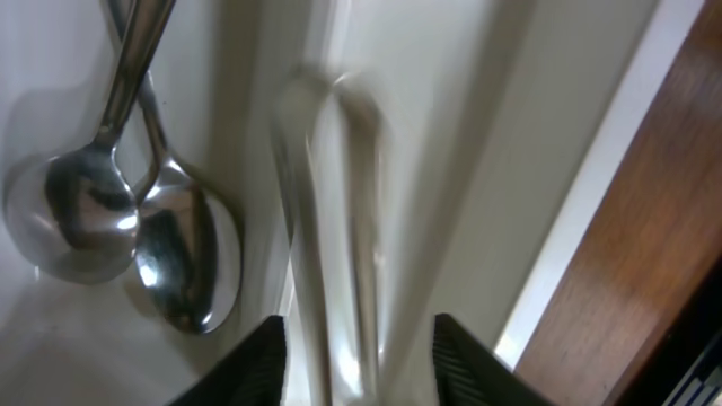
So how far away from us is the point at column 459, row 51 in this picture?
14.9 centimetres
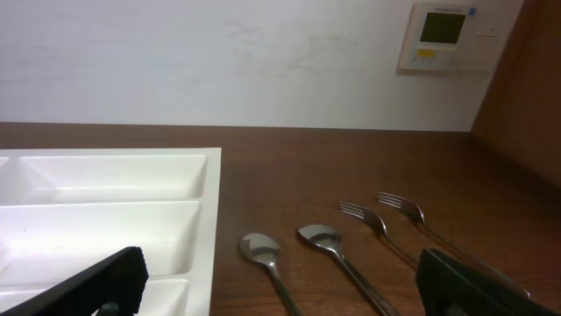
So how far away from us is the point at column 281, row 208 in this picture?
38.5 centimetres
